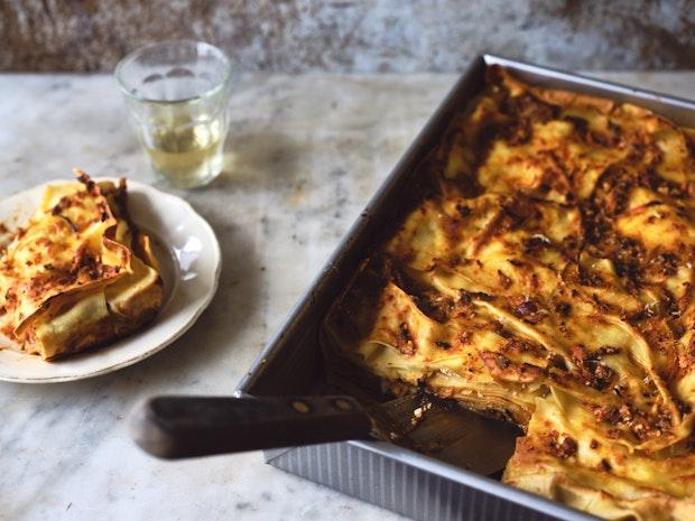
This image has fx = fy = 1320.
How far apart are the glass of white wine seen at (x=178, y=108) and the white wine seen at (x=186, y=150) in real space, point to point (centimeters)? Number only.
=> 3
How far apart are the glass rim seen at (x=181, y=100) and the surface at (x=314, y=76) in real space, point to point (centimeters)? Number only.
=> 19
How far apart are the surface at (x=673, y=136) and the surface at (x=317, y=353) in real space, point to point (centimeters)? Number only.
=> 31
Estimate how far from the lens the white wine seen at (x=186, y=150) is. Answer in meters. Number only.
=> 0.96
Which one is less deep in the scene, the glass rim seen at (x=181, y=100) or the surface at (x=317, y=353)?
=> surface at (x=317, y=353)
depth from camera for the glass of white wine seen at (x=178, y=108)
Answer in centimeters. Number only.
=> 95
